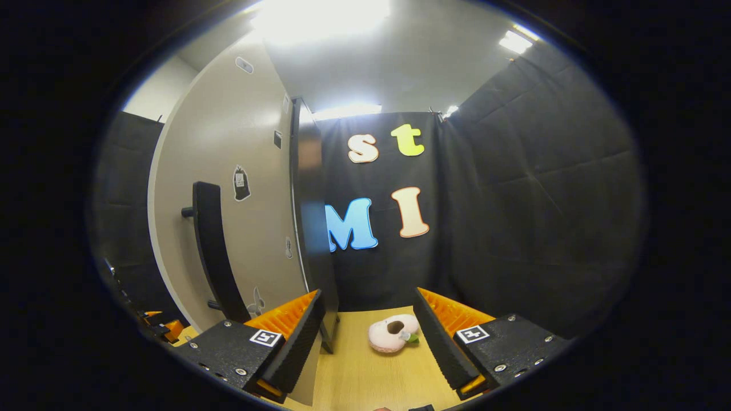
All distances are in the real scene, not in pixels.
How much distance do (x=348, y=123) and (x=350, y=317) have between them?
4.155 ft

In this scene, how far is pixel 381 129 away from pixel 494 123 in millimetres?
711

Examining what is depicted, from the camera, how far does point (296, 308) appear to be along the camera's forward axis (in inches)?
4.21

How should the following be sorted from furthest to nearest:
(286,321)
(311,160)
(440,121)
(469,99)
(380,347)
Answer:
(440,121) → (469,99) → (311,160) → (380,347) → (286,321)

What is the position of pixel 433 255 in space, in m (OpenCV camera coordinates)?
(0.348, 0.271, 0.880)

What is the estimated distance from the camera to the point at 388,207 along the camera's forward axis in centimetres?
94.4

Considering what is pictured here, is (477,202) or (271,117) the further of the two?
(477,202)

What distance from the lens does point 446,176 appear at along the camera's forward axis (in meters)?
0.951

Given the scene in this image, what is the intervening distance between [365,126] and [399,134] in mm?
233

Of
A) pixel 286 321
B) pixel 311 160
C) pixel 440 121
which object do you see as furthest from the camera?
pixel 440 121

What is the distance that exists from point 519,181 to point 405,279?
747 millimetres

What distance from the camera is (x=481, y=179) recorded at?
28.22 inches

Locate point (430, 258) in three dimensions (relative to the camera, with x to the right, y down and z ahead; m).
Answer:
(0.336, 0.291, 0.877)

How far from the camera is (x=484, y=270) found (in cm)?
64.0

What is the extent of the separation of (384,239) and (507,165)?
0.704 m

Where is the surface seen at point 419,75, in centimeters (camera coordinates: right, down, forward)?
(53.4, -154.0, 129.4)

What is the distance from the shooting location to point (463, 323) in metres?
0.077

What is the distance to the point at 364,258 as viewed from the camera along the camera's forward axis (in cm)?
89.5

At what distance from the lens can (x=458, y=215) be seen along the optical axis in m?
0.852

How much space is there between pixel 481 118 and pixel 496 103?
13.6 cm

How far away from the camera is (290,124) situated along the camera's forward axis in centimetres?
39.9

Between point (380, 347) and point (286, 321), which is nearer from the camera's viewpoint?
point (286, 321)

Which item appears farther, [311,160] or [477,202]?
[477,202]
